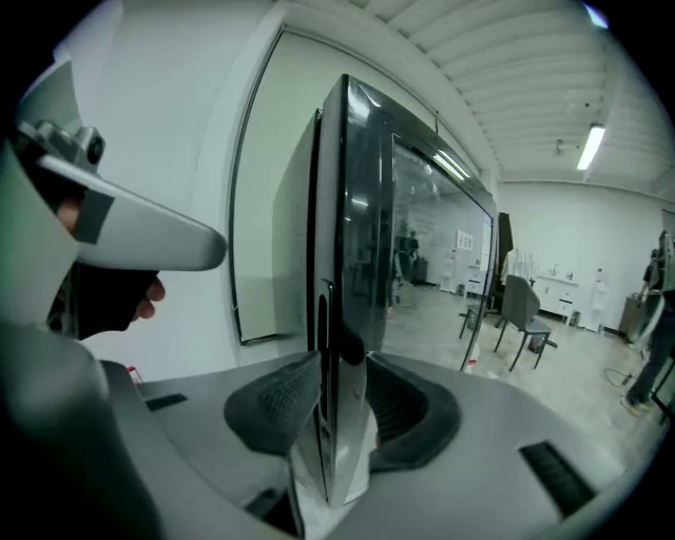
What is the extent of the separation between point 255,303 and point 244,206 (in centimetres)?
46.4

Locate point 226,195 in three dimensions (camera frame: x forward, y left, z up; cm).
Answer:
(52.1, 45.6, 30.3)

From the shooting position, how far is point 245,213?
634mm

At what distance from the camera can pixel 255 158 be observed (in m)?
0.601

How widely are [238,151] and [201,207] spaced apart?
13.45 inches

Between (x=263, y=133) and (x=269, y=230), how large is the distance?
0.495 metres

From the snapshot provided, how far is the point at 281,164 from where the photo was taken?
0.670m

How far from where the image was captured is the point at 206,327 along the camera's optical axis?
1.629 ft

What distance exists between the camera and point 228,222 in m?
0.580

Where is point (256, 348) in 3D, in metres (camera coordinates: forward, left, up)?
(0.747, 0.448, -0.414)

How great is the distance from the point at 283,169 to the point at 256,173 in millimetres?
130

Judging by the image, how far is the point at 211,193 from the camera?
43.2 cm

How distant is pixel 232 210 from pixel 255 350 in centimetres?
70.5

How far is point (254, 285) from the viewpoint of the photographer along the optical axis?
71.0 cm

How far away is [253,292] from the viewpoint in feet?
2.338

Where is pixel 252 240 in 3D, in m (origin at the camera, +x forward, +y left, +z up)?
(0.676, 0.407, 0.140)

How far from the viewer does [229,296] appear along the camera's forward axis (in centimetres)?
62.4

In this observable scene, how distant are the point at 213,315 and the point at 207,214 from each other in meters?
0.378
